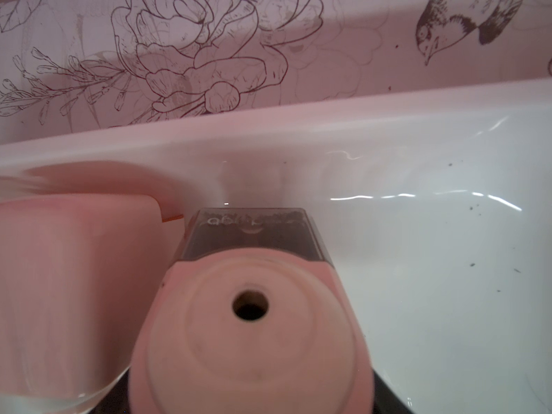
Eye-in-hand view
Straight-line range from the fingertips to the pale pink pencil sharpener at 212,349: 1.9 inches.
